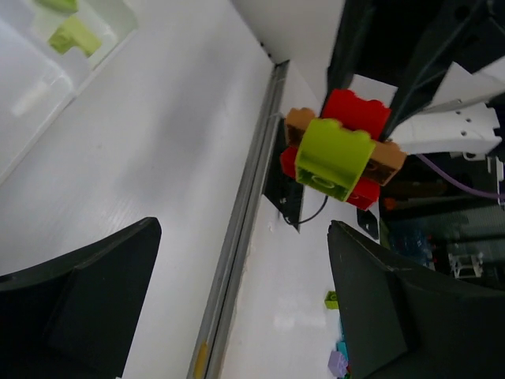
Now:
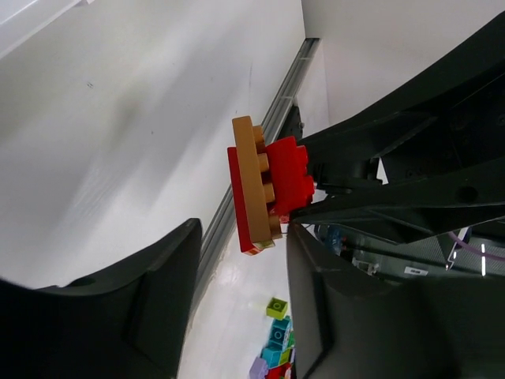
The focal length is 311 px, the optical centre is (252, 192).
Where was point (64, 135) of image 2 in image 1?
[90, 180]
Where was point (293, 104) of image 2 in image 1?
[281, 118]
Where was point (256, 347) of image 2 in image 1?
[326, 342]
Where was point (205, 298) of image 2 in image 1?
[243, 288]
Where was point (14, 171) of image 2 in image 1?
[66, 206]
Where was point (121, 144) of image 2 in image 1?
[131, 178]
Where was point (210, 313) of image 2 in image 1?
[253, 302]
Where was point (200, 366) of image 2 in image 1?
[259, 350]
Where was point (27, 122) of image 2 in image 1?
[67, 176]
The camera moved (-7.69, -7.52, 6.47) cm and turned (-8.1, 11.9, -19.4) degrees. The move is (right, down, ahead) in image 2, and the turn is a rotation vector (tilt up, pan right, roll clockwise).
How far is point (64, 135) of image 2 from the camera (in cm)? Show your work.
Same point in image 1: (90, 180)
Lens distortion: small
Without the rotation = (90, 180) rotated by (8.1, -11.9, 19.4) degrees = (15, 56)
Shift in y = 56 − 135 = -79 px
Pixels from centre = 56 − 192 = -136 px
Depth = (focal length × move down − pixels from centre × move ahead) / shift = (311 × (-7.52) − (-136) × 6.47) / (-79) = (-2338.72 − (-879.92)) / (-79) = -1458.8 / (-79) = 18.5 cm
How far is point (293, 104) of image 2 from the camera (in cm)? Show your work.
Same point in image 1: (281, 118)
Lens distortion: small
Without the rotation = (281, 118) rotated by (8.1, -11.9, 19.4) degrees = (249, 75)
Shift in x = 249 − 293 = -44 px
Pixels from centre = 249 − 252 = -3 px
Depth = (focal length × move right − pixels from centre × move ahead) / shift = (311 × (-7.69) − (-3) × 6.47) / (-44) = (-2391.59 − (-19.41)) / (-44) = -2372.18 / (-44) = 53.9 cm
